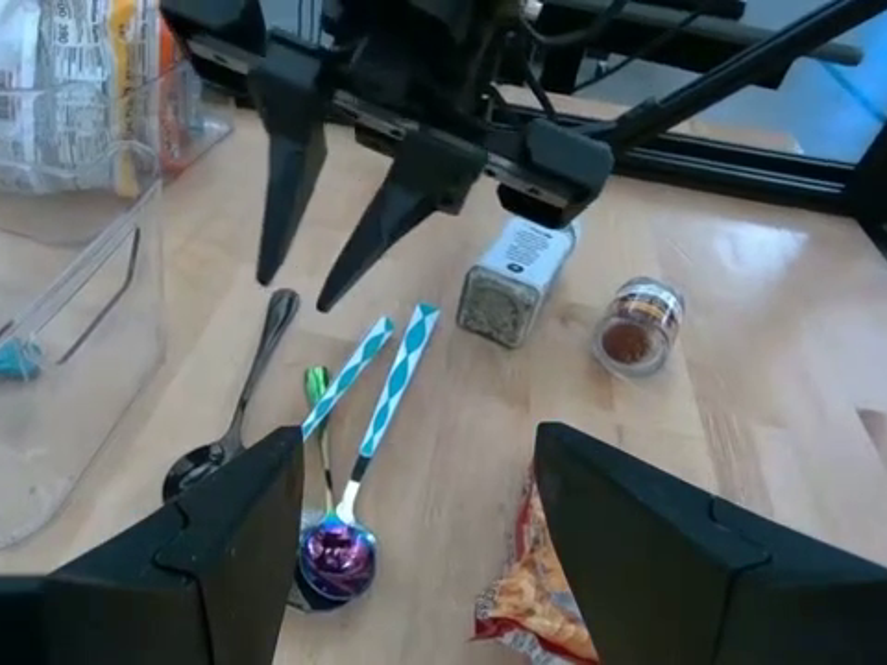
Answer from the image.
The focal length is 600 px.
gap fingertips the shiny metal spoon at x=189, y=464 (centimetres):
17.8
